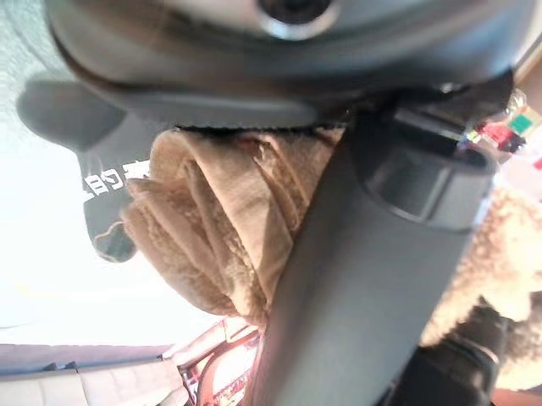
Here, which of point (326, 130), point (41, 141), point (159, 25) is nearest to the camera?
point (159, 25)

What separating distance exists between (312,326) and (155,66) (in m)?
0.065

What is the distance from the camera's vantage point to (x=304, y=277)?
0.064 metres

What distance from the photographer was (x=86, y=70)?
51mm

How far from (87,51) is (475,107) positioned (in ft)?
0.248

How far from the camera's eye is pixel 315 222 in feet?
0.209

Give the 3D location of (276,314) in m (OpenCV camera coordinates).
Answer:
(-0.001, 0.028, 0.072)

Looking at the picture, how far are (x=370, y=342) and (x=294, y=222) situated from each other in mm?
36

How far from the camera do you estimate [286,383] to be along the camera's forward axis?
0.222 feet

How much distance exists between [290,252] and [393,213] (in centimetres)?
3.2

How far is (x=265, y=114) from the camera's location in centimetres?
6.0

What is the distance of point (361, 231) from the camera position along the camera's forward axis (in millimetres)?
54

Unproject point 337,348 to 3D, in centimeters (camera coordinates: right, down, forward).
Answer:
(1.3, 3.3, 6.2)

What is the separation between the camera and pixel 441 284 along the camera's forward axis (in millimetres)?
56

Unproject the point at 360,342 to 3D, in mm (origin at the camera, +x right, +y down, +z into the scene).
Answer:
(19, 31, 61)

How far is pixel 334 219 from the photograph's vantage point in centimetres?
5.8

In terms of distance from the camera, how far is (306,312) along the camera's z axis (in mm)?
63

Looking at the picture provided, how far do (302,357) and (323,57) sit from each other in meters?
0.068

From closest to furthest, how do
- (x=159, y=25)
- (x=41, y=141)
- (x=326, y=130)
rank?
(x=159, y=25)
(x=326, y=130)
(x=41, y=141)

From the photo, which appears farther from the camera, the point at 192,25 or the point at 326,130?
the point at 326,130

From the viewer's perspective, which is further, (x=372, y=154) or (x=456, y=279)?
(x=456, y=279)

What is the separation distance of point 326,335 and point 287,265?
0.021 m

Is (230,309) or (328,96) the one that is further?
(230,309)
